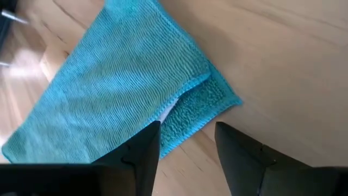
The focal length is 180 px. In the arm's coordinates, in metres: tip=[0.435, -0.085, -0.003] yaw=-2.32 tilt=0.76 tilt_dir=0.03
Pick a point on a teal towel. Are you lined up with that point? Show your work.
Teal towel: at (114, 81)
Where the gripper would land if it went straight down: (195, 130)
Gap right in the image: about -0.076 m
Gap up in the image: about 0.042 m
Image right, in the arm's axes = (cos(yaw), sin(yaw)) = (cos(-2.32), sin(-2.32)) = (-0.681, -0.732)
Image up, in the arm's axes = (-sin(yaw), cos(yaw)) = (0.732, -0.681)
Move = gap right * image right + gap up * image up = -0.076 * (-0.681, -0.732) + 0.042 * (0.732, -0.681) = (0.083, 0.027) m
Target = tip + move = (0.435, -0.085) + (0.083, 0.027) = (0.518, -0.058) m
Length of the move = sqrt(0.083^2 + 0.027^2) = 0.087 m
Lined up (within 0.02 m)? 0.087 >= 0.02, so no
